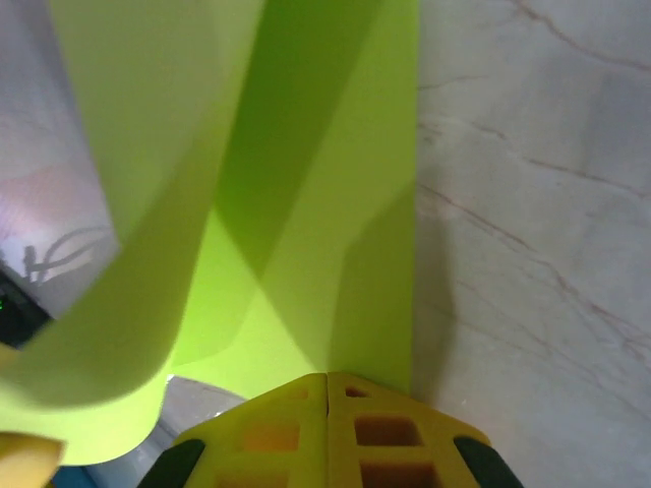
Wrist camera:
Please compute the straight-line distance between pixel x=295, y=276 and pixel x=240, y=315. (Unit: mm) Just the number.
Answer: 27
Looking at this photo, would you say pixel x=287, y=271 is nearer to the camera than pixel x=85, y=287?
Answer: Yes.
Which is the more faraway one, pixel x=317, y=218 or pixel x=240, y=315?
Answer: pixel x=240, y=315
